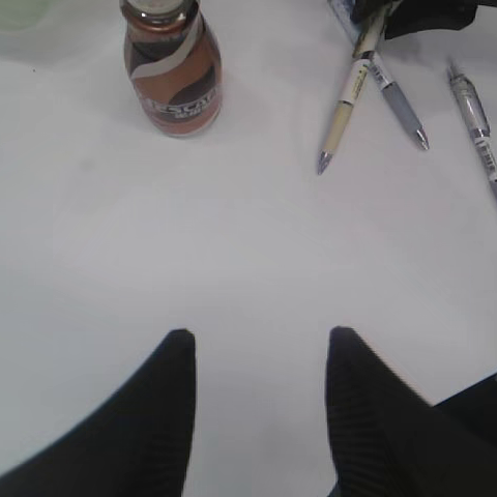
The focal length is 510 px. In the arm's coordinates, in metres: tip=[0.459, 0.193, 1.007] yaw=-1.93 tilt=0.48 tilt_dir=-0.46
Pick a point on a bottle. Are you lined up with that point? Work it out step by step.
Bottle: pixel (172, 51)
Spot straight below the gripper: (238, 313)
Gap right in the picture ≈ -0.038 m
Gap up in the picture ≈ 0.141 m
Picture right, in the arm's axes = (cos(yaw), sin(yaw)) = (cos(-1.93), sin(-1.93)) = (-0.352, -0.936)
Picture up, in the arm's axes = (-sin(yaw), cos(yaw)) = (0.936, -0.352)
Move = gap right × picture right + gap up × picture up = -0.038 × (-0.352, -0.936) + 0.141 × (0.936, -0.352) = (0.145, -0.014) m
New position = tip + move = (0.459, 0.193) + (0.145, -0.014) = (0.604, 0.179) m
Length of the move = √(0.145² + (-0.014)²) = 0.146 m
Lined up (within 0.02 m)? 0.146 ≥ 0.02, so no
